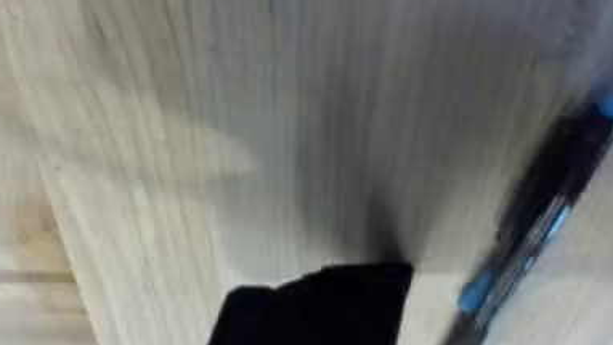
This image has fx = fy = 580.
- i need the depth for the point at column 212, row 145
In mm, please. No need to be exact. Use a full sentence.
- The range from the camera to the point at column 212, row 145 is 168 mm.
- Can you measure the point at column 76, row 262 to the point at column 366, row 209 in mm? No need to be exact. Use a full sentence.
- The straight-line distance between the point at column 76, row 262 and the point at column 366, row 209 is 96 mm.
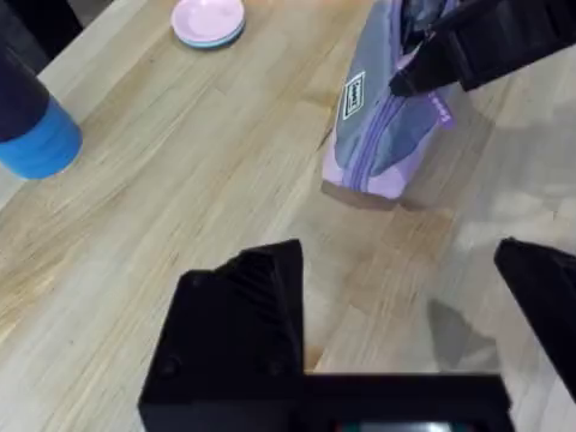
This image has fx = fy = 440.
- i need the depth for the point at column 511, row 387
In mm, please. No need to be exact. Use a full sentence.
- The range from the camera to the point at column 511, row 387 is 311 mm.
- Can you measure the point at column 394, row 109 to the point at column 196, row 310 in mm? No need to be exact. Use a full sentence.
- The straight-line distance between the point at column 394, row 109 and the point at column 196, row 310 is 233 mm.
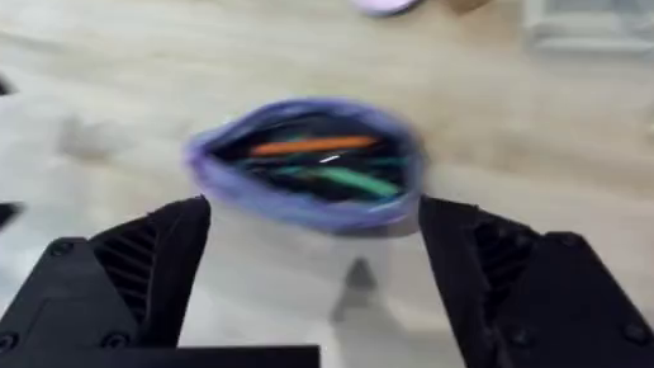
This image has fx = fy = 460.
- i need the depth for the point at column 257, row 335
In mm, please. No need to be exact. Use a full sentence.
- The range from the camera to the point at column 257, row 335 is 423 mm.
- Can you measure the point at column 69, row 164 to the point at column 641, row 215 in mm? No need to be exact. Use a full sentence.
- The straight-line distance between the point at column 69, row 164 and the point at column 641, row 215 is 566 mm.
